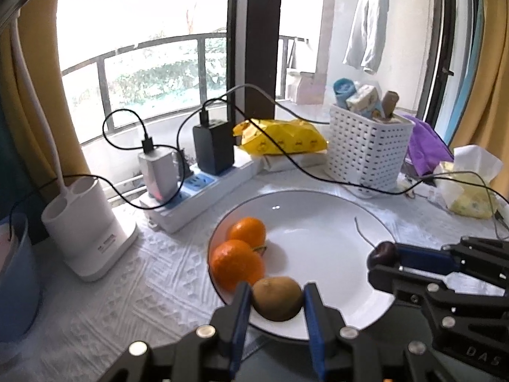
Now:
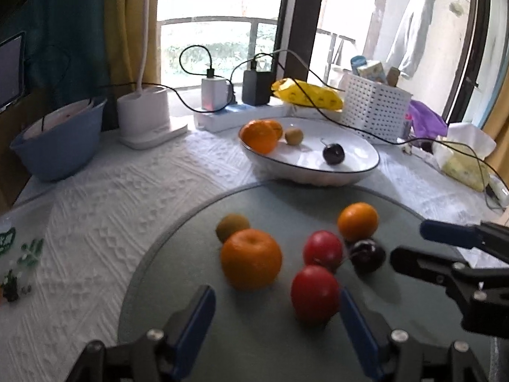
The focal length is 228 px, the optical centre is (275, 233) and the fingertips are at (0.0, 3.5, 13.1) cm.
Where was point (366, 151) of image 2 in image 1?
[377, 230]
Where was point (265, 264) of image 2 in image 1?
out of view
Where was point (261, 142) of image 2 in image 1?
[243, 281]
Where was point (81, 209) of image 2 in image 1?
out of view
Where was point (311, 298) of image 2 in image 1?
out of view
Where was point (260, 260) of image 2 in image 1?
out of view
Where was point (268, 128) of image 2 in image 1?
[248, 254]
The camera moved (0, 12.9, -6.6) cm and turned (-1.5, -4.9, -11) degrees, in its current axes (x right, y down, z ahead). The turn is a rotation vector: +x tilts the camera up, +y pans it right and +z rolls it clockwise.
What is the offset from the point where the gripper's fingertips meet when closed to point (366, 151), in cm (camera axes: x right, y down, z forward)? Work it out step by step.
In image 1: (377, 230)
Lens distortion: too large to triangulate
Depth ≈ 27.3 cm
Right of the camera ≈ 12.2 cm
Down from the camera ≈ -11.0 cm
From the fingertips = (right, down, depth) − fingertips = (12.2, -11.0, 27.3) − (0.0, 3.5, 13.1) = (12.2, -14.5, 14.2) cm
Between the fingers? no
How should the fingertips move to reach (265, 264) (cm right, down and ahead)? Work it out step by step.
In image 1: out of view, so can't triangulate
Depth ≈ 13.0 cm
Right of the camera = (x − centre x) × depth ÷ focal length = (265 − 275) × 13.0 ÷ 228 = -0.6 cm
Down from the camera = (y − centre y) × depth ÷ focal length = (264 − 233) × 13.0 ÷ 228 = 1.8 cm
From the fingertips = (right, down, depth) − fingertips = (-0.6, 1.8, 13.0) − (0.0, 3.5, 13.1) = (-0.6, -1.7, -0.1) cm
Between the fingers? maybe
